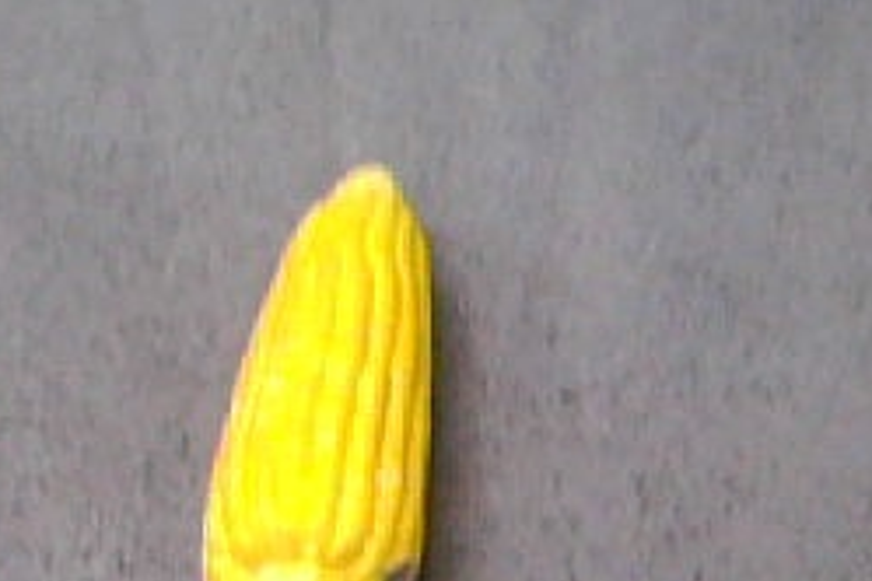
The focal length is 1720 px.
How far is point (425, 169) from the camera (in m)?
0.58
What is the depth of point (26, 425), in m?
0.47
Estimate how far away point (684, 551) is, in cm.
43.1
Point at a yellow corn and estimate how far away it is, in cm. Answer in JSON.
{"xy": [327, 435], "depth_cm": 40.2}
